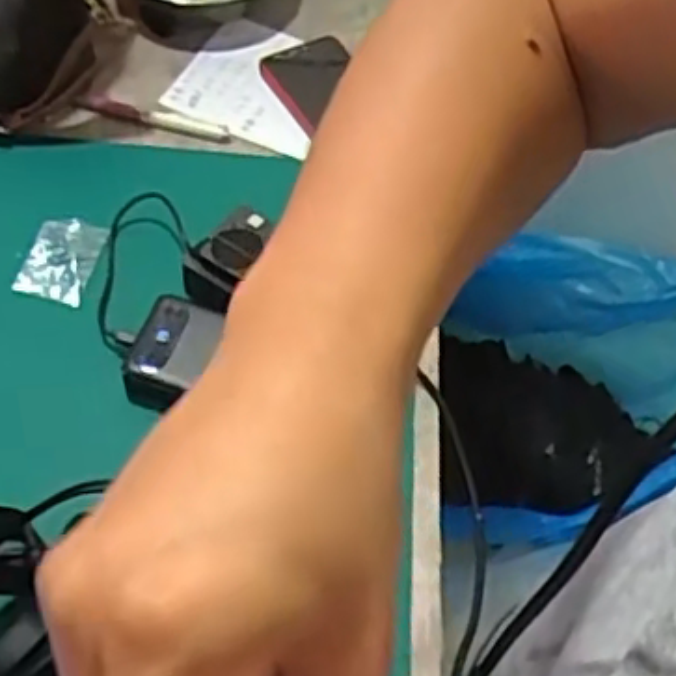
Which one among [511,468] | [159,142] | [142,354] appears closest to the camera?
[142,354]

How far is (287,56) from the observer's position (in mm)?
933

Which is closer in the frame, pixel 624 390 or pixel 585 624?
pixel 585 624

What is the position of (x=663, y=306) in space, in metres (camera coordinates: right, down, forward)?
(0.439, -0.043, 1.439)

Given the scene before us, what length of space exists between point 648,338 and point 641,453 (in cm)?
16.6

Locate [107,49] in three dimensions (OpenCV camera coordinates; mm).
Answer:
(-191, -238, 866)

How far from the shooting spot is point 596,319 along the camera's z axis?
1487 mm

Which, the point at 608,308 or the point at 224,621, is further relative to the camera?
the point at 608,308

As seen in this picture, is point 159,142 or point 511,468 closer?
point 159,142

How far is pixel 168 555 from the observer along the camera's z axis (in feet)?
0.669

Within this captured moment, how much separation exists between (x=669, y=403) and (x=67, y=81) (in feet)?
3.529

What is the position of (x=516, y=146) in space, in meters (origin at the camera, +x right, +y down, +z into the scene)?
(0.057, -0.061, 0.338)

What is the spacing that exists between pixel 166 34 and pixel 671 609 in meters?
0.727

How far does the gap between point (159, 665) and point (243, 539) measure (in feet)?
0.093

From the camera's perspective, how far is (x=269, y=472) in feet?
0.731

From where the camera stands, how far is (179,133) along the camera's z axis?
2.832ft

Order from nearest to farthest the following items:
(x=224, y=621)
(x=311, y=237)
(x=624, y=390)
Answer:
(x=224, y=621) < (x=311, y=237) < (x=624, y=390)

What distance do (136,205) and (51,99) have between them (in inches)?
4.48

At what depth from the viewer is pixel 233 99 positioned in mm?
891

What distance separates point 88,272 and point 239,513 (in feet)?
1.956

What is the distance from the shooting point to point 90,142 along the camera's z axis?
0.852 metres

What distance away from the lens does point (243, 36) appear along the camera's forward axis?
0.936 metres

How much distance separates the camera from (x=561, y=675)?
357 millimetres
